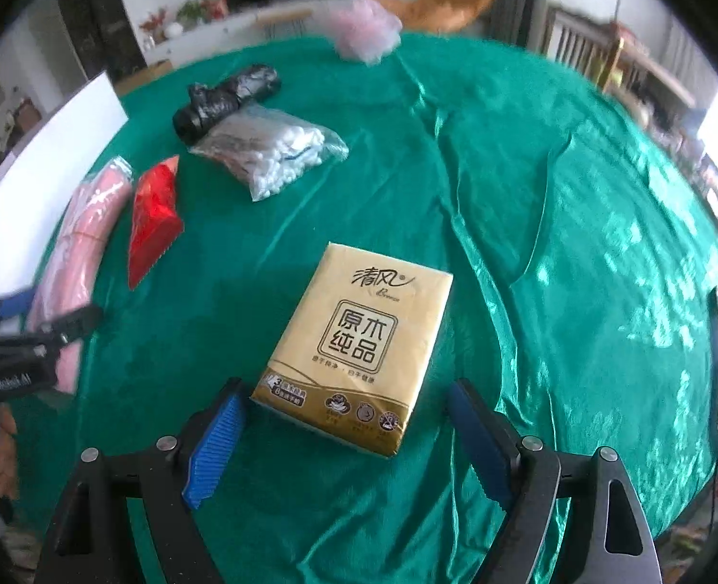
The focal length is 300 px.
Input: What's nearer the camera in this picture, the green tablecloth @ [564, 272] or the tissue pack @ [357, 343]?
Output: The tissue pack.
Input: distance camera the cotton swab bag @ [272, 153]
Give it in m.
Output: 0.153 metres.
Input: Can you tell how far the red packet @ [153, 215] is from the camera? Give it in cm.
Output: 12.7 centimetres.
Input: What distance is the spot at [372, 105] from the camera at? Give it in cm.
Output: 22.7 centimetres.
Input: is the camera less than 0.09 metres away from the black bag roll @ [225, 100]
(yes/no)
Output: No.
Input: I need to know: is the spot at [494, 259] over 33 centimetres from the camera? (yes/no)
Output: No.
